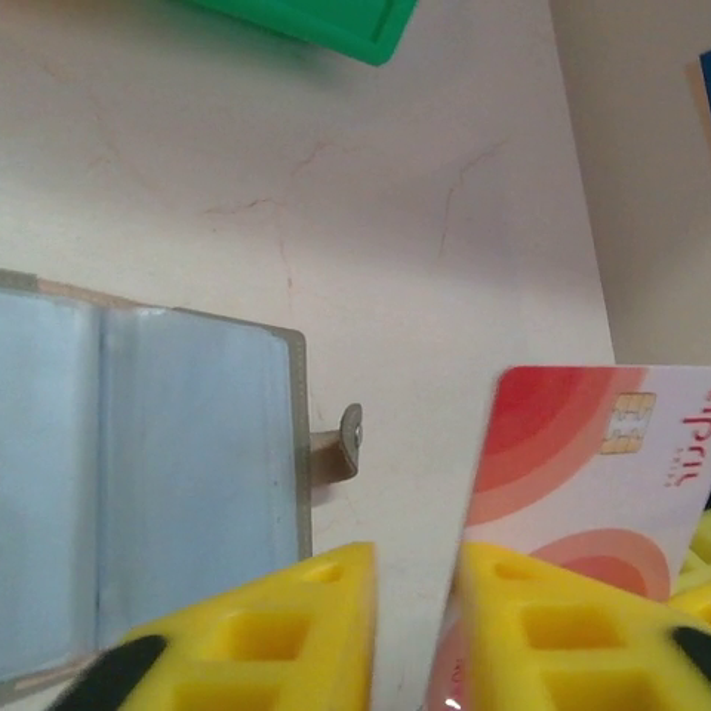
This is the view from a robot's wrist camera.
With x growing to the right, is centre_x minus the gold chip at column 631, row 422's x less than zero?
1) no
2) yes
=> 2
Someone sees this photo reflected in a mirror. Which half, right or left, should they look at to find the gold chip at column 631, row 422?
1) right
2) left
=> 2
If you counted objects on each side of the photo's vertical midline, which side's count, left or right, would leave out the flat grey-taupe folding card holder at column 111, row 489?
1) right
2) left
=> 1
